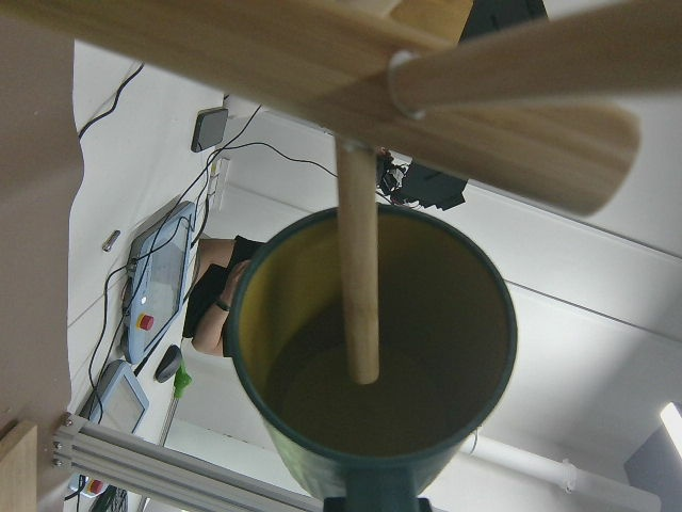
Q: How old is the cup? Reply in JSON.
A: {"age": null, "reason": "can't tell from the photo"}
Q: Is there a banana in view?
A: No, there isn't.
Q: Does the thin peg @ (360, 287) or the surface at (591, 50) sit farther from the camera?
A: thin peg @ (360, 287)
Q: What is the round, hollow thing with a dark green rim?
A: A cup.
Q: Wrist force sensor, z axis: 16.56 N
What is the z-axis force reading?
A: 16.56 N
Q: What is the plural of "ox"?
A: Oxen.
